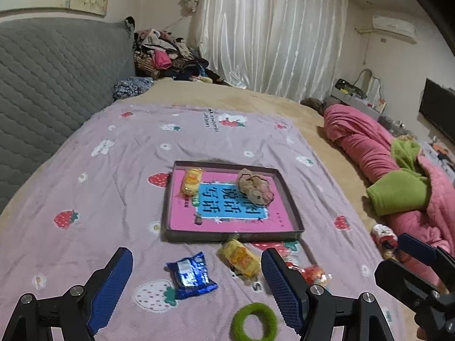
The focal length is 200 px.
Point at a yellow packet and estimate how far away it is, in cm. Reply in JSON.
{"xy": [238, 258], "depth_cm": 34.1}
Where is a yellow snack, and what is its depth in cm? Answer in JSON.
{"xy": [192, 181], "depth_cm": 47.7}
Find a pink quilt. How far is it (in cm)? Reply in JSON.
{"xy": [360, 136], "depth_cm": 68.2}
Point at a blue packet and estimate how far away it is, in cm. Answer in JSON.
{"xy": [191, 275], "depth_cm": 30.9}
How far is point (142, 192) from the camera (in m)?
0.47
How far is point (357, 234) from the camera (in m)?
0.42
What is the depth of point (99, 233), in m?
0.36
